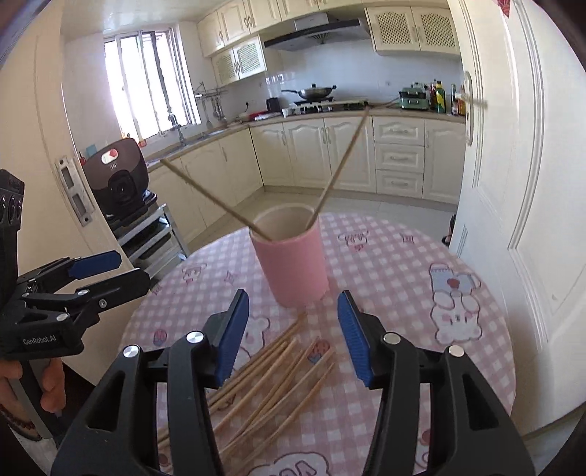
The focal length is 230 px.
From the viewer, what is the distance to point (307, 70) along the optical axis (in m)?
1.85

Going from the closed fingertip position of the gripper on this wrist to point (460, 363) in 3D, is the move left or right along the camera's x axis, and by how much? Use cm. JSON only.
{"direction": "right", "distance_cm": 5.8}

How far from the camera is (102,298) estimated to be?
0.09m

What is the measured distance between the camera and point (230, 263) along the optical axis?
0.39 metres

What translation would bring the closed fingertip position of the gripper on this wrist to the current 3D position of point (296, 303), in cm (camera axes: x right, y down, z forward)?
(0.4, 4.6, 15.1)

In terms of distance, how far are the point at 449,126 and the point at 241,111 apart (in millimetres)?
2389

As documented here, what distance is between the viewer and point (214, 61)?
76.73 inches

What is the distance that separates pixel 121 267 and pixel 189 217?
4.554 ft

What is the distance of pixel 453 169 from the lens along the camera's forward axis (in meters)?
1.32

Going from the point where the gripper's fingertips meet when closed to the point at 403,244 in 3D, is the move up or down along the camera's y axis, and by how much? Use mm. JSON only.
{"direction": "up", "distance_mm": 27}

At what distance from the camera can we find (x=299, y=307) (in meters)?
0.28

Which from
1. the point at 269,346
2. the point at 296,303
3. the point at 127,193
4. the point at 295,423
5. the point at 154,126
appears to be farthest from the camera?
the point at 154,126

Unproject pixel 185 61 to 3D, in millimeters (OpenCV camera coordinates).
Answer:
(-1172, -1936, 1690)

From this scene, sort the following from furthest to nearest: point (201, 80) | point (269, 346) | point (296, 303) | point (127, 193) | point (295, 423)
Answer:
1. point (201, 80)
2. point (127, 193)
3. point (296, 303)
4. point (269, 346)
5. point (295, 423)

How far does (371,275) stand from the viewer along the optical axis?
0.30 m

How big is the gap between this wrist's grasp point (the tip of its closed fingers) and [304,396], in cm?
13.5

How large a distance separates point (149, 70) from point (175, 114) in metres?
0.63

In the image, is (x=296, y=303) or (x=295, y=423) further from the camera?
(x=296, y=303)

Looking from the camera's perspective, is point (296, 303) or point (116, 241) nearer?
point (296, 303)

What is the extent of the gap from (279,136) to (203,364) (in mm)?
2121

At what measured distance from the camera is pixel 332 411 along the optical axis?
167 millimetres

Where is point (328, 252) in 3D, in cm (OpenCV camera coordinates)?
(5.9, 2.3, 36.2)

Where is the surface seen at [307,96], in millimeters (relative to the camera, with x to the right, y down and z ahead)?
(141, -1295, 1777)

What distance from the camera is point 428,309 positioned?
233 millimetres

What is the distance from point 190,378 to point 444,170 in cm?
184.9

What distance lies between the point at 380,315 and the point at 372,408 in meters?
0.12

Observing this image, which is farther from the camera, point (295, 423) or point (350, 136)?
point (350, 136)
